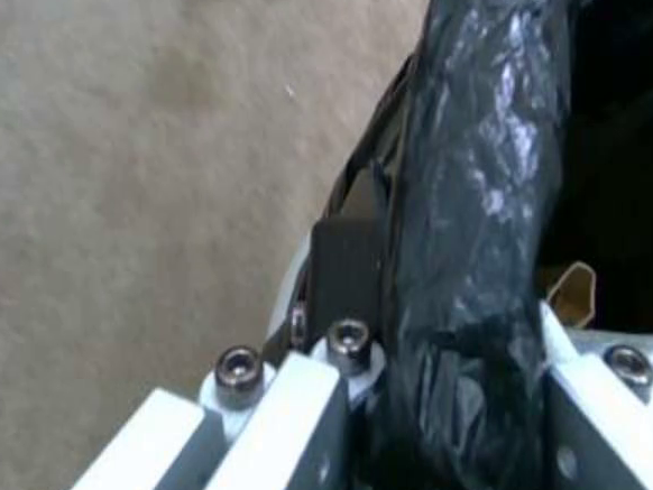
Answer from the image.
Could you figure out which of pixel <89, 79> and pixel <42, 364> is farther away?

Pixel <89, 79>, I'd say.

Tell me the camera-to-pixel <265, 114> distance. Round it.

Estimated at 0.55m.

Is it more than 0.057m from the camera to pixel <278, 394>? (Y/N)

Y

